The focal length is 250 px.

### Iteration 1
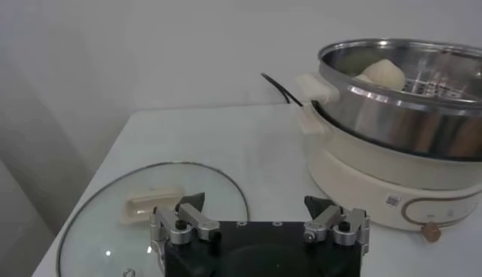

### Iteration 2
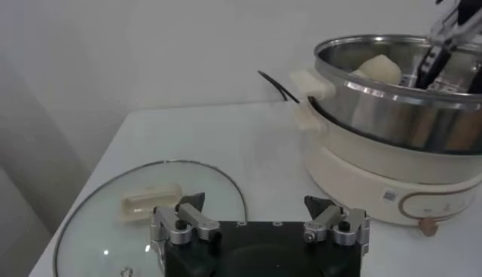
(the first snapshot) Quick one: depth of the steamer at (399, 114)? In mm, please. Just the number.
297
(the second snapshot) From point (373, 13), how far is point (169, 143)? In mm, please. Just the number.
603
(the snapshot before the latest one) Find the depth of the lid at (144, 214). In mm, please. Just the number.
362
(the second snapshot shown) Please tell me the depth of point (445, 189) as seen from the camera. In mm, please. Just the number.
336
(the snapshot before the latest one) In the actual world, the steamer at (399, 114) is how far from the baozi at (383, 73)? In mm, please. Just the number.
159
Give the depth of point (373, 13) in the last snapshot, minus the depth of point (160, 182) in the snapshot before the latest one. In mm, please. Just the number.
165
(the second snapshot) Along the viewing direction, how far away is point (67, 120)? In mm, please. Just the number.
686
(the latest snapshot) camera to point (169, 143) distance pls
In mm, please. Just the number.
571
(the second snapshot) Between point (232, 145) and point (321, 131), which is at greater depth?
point (232, 145)
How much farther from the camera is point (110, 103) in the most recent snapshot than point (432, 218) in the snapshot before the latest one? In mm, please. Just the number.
322
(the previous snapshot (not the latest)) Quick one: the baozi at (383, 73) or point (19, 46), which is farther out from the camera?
point (19, 46)
